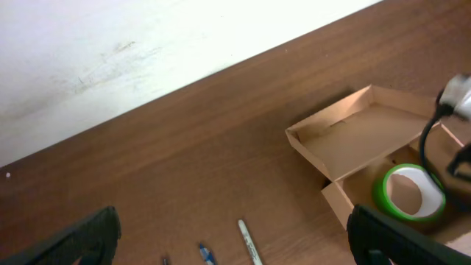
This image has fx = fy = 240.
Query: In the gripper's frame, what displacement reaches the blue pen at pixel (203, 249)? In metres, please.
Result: 0.060 to the left, then 0.312 down, then 0.226 forward
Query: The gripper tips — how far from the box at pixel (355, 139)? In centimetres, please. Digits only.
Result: 37.3
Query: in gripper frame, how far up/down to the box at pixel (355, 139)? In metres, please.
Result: 0.117 down
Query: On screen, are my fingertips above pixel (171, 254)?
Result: Yes
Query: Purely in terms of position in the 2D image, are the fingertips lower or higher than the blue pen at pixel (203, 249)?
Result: Higher
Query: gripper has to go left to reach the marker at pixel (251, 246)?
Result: No
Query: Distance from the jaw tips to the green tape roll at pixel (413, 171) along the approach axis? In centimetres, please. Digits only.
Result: 26.6
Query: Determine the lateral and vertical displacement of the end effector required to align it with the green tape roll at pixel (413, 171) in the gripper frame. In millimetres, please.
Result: 304 to the right, then 167 down
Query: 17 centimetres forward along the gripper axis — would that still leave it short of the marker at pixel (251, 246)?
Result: Yes
